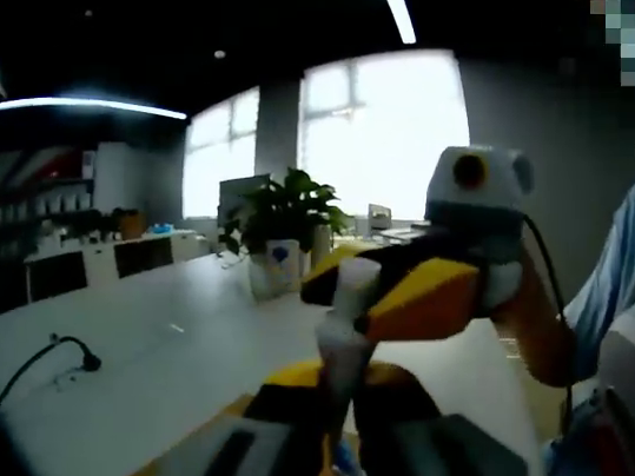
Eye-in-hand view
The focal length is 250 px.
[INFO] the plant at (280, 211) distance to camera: 30.4 in
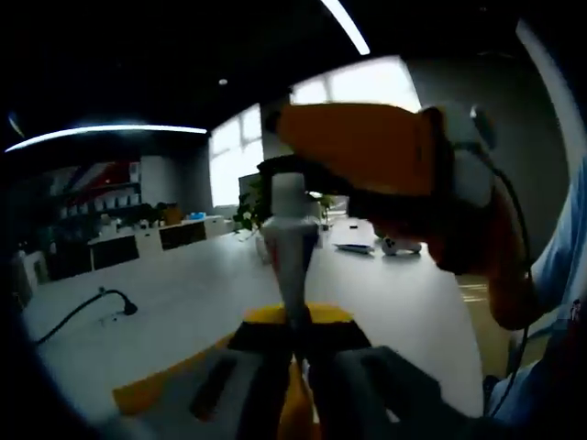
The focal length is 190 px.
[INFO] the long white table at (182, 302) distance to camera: 13.4 in
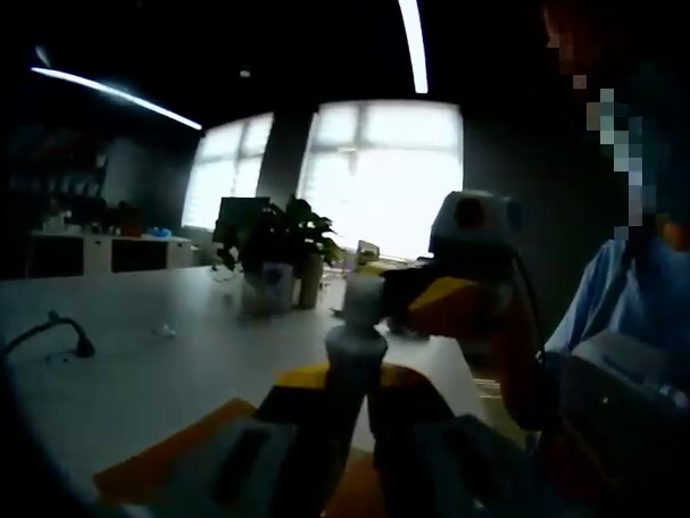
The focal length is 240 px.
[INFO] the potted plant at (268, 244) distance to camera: 29.7 in
